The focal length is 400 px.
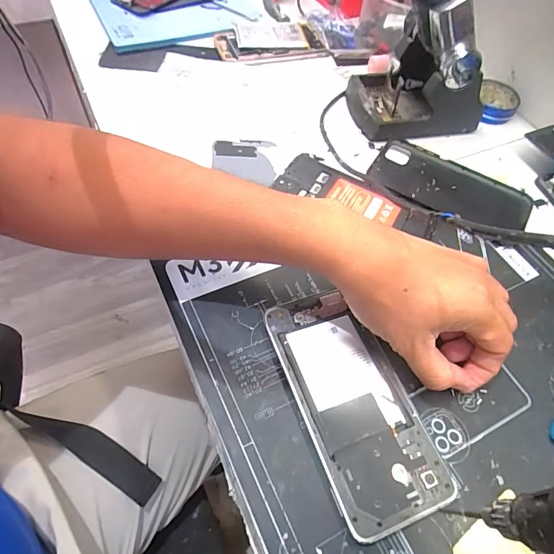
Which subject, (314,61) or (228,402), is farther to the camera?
(314,61)

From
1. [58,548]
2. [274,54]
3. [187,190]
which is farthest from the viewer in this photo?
[274,54]

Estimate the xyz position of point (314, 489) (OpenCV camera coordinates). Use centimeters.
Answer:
(2.4, 13.5, 25.4)

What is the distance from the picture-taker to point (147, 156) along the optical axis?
10.38 inches

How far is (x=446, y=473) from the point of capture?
0.259 meters

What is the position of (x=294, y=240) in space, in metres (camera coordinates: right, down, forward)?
(0.011, -0.023, 0.254)

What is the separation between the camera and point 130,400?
44.8 cm

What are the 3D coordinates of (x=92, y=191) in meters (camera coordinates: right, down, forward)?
(-0.113, -0.052, 0.242)

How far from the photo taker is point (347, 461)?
25.8cm

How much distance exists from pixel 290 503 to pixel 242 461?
3.9 cm

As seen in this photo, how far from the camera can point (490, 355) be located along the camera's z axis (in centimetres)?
27.8

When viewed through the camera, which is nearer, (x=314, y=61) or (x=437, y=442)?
(x=437, y=442)

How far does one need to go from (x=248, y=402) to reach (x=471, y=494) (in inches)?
6.16

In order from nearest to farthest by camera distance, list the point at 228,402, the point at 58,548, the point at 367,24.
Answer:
the point at 228,402 < the point at 58,548 < the point at 367,24

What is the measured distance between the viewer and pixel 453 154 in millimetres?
481

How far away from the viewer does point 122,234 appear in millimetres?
263

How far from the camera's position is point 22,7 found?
70.0cm

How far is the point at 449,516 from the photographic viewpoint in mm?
253

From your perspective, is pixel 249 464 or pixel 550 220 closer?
pixel 249 464

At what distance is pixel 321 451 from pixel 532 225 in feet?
1.011

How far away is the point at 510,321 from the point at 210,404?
0.217 metres

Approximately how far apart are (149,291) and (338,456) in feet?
3.493

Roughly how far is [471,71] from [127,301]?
1.093 metres
